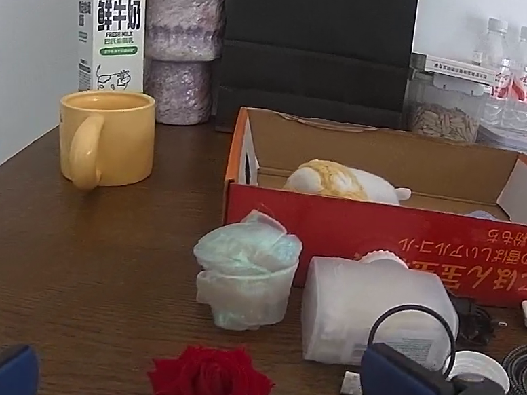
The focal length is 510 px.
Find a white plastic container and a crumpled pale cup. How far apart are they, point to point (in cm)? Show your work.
White plastic container: pixel (373, 313), depth: about 25.3 cm
Crumpled pale cup: pixel (247, 276), depth: about 27.6 cm
Gap across the image: about 6.7 cm
Depth gap = 27.6 - 25.3 = 2.3 cm
Total distance = sqrt(gap across the image^2 + depth gap^2) = sqrt(6.7^2 + 2.3^2) = 7.1 cm
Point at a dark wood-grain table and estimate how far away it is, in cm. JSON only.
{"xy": [41, 259], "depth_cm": 35.4}
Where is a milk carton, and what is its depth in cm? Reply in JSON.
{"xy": [112, 25], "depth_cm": 59.9}
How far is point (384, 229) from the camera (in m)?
0.312
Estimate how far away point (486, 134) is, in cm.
64.3
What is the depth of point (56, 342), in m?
0.275
